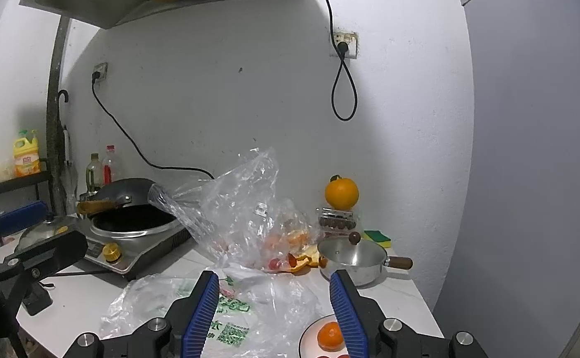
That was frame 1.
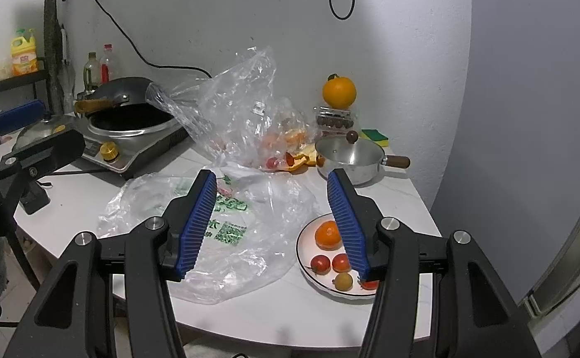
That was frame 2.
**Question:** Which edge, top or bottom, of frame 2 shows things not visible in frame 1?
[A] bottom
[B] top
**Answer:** A

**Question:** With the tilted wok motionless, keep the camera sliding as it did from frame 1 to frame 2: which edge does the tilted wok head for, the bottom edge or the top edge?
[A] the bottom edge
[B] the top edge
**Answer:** B

